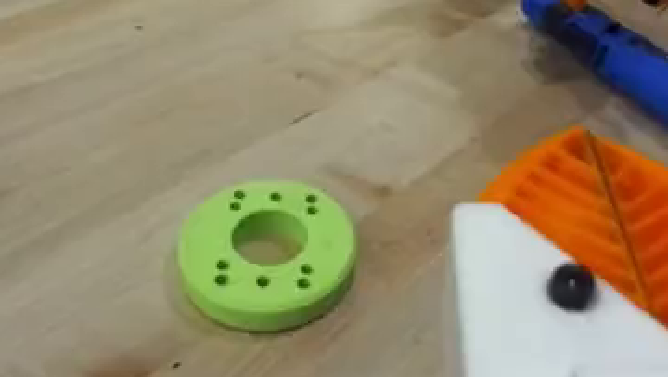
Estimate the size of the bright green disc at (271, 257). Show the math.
True size ≈ 8.5 cm
Endpoints: (179, 257), (355, 257)
Apparent size = 355 − 179 = 176 px
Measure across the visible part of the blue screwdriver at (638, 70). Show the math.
True size ≈ 4.1 cm
Endpoints: (624, 93), (655, 47)
Apparent size = √((655 − 624)² + (93 − 47)²) = 55 px
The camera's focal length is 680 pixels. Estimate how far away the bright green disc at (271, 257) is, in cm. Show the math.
Distance = focal length × true size ÷ apparent size = 680 × 8.5 ÷ 176 = 32.8 cm
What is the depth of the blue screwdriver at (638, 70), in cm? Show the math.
Distance = focal length × true size ÷ apparent size = 680 × 4.1 ÷ 55 = 50.7 cm
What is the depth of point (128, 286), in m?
0.331
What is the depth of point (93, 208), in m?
0.366
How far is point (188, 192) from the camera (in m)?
0.386
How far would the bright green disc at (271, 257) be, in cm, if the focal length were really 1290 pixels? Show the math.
Distance = focal length × true size ÷ apparent size = 1290 × 8.5 ÷ 176 = 62.3 cm
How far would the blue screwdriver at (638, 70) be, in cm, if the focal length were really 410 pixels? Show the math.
Distance = focal length × true size ÷ apparent size = 410 × 4.1 ÷ 55 = 30.6 cm
